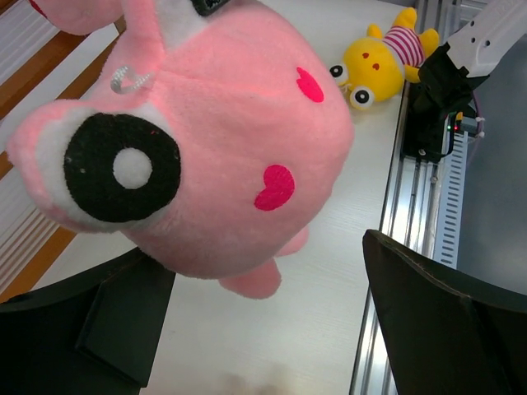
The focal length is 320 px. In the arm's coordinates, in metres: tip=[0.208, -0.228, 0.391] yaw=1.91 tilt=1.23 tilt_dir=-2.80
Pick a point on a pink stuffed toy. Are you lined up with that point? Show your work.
Pink stuffed toy: at (206, 146)
Going straight down, the gripper lands at: (269, 239)
Gap right in the picture ≈ -0.018 m
Gap up in the picture ≈ 0.010 m
Picture right, in the arm's axes = (cos(yaw), sin(yaw)) = (cos(1.91), sin(1.91)) = (-0.333, 0.943)
Picture up, in the arm's axes = (-sin(yaw), cos(yaw)) = (-0.943, -0.333)
Move = gap right × picture right + gap up × picture up = -0.018 × (-0.333, 0.943) + 0.010 × (-0.943, -0.333) = (-0.003, -0.020) m
New position = tip + move = (0.208, -0.228) + (-0.003, -0.020) = (0.205, -0.248) m
Length of the move = √((-0.003)² + (-0.020)²) = 0.02022 m
Lined up (within 0.02 m)? 0.02022 ≥ 0.02, so no
